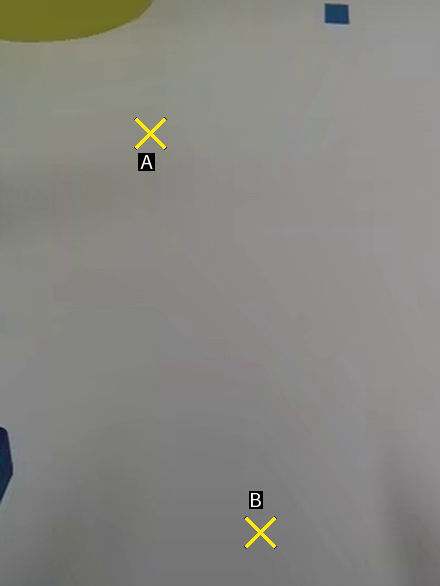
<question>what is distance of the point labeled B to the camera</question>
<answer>About 208 mm</answer>
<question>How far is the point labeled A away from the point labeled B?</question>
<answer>About 240 mm</answer>
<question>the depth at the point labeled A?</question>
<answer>About 370 mm</answer>
